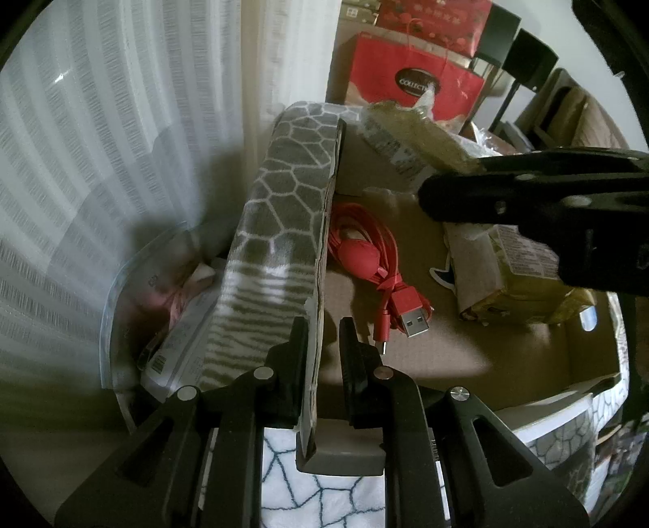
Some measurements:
1. Please tell me the depth of point [119, 360] as seen from the camera.
About 10.9 inches.
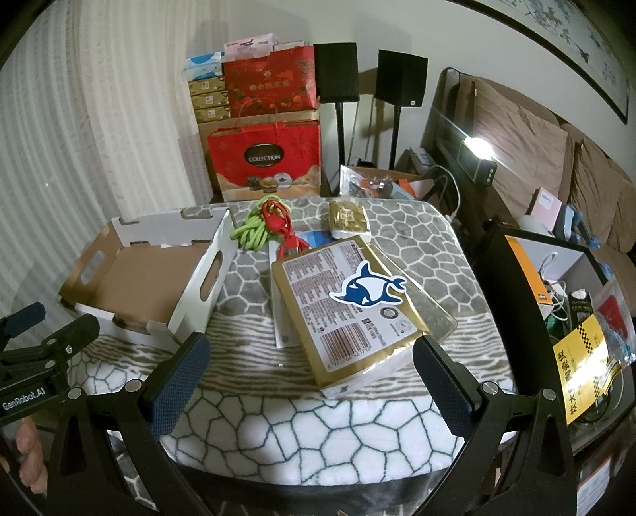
2. Please tell me the depth of point [191, 92] as seen from the camera.
About 22.6 inches.
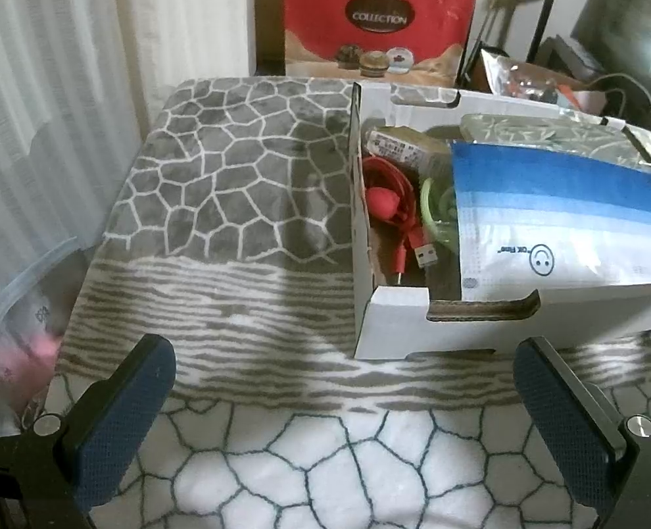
3. Please tell me the depth of point [428, 303] as seen from the camera.
About 6.5 inches.
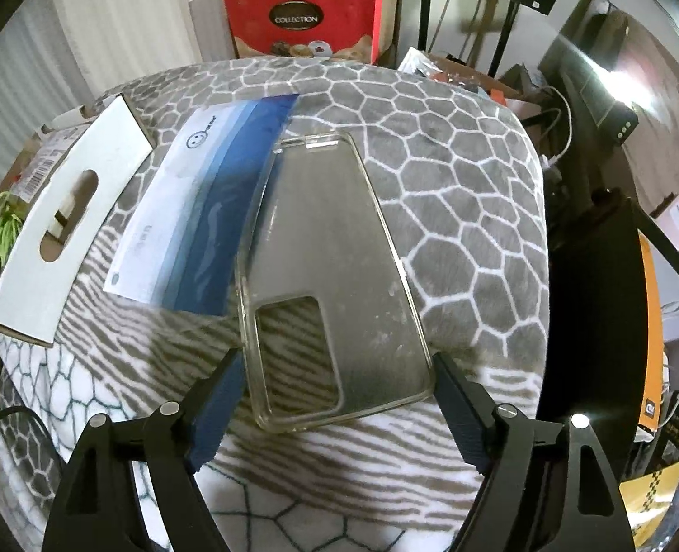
4. Please tell me the depth of point [393, 395] as seen from the camera.
About 4.4 inches.
